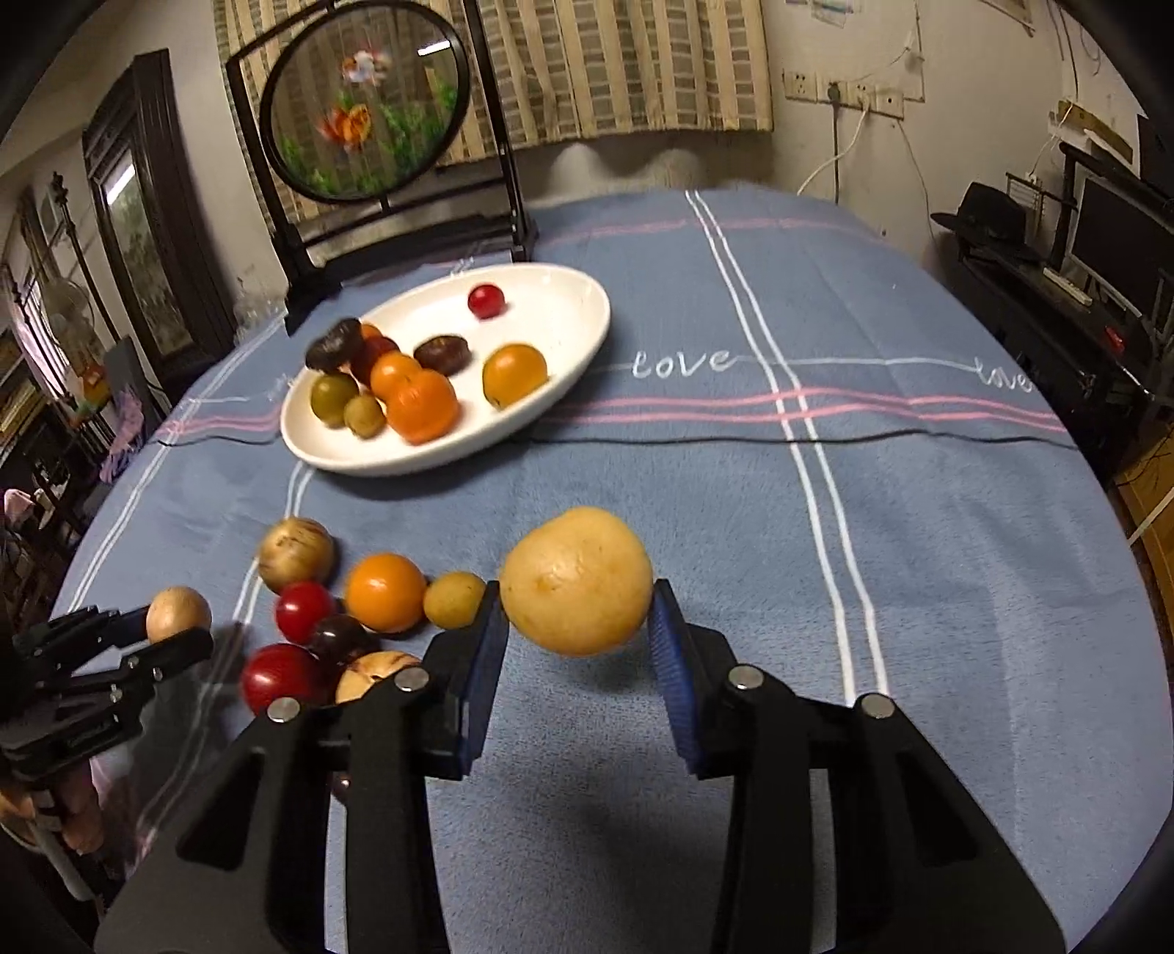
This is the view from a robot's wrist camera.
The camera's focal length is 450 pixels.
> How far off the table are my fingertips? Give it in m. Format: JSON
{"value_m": 0.046}
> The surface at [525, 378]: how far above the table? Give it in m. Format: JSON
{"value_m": 0.024}
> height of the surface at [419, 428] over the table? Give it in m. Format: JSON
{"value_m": 0.017}
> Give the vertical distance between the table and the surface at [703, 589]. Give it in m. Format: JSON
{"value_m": 0.000}
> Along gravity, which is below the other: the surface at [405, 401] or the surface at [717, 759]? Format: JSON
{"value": "surface at [405, 401]"}
